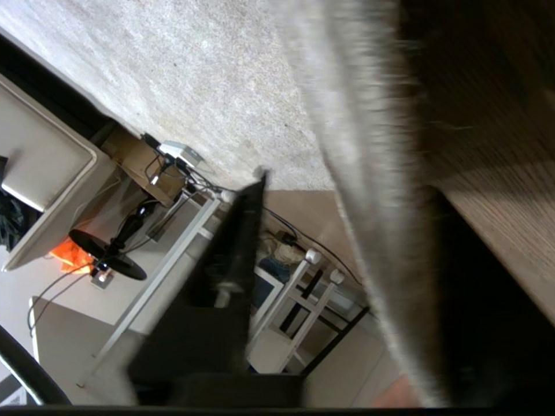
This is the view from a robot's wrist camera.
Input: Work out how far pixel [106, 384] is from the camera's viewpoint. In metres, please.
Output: 1.176 m
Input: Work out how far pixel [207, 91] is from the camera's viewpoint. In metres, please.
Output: 0.435 m
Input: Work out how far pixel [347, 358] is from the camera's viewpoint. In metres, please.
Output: 1.981 m
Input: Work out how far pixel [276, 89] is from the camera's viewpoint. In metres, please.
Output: 0.319 m
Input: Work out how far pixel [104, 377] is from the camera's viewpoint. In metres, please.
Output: 1.206 m
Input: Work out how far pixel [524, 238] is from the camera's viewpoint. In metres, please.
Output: 0.277 m
